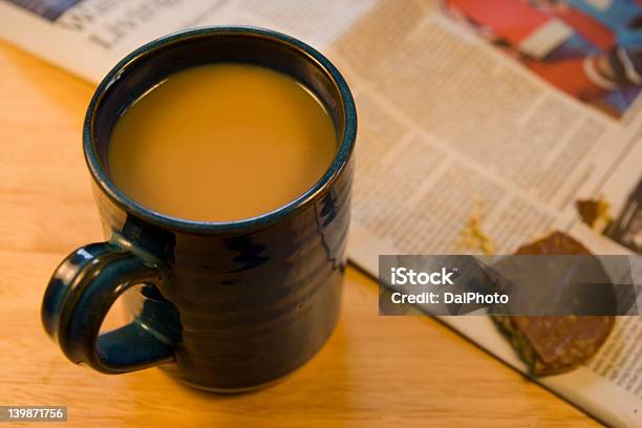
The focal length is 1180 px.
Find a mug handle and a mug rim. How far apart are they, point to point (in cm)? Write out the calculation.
Mug handle: pixel (93, 302), depth: about 36.8 cm
Mug rim: pixel (240, 222), depth: about 36.8 cm
Difference across the image: about 5.2 cm
Depth difference = 36.8 - 36.8 = 0.0 cm
Distance = sqrt(difference across the image^2 + depth difference^2) = sqrt(5.2^2 + 0.0^2) = 5.2 cm
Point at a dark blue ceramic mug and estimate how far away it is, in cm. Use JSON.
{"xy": [202, 263], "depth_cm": 38.0}
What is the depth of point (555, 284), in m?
0.488
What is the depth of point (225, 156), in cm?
42.1
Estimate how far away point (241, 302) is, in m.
0.399
